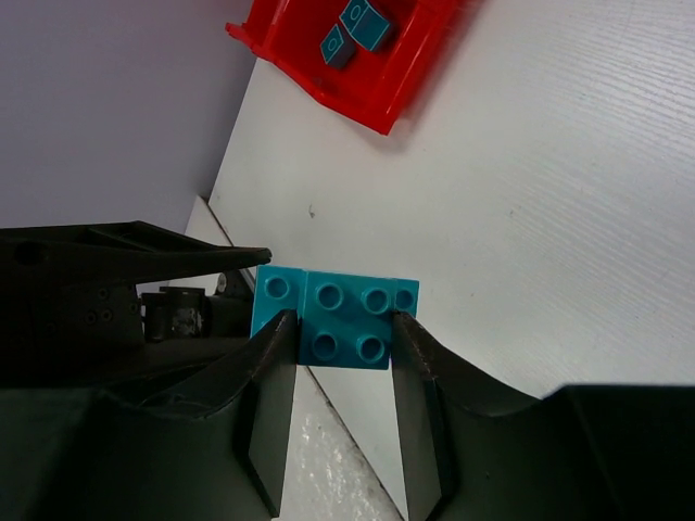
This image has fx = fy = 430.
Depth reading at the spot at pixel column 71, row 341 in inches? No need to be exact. 7 inches
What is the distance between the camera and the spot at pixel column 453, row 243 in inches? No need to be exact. 14 inches
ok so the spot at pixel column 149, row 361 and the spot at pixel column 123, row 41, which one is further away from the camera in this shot The spot at pixel column 123, row 41
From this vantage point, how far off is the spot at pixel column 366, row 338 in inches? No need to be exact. 6 inches
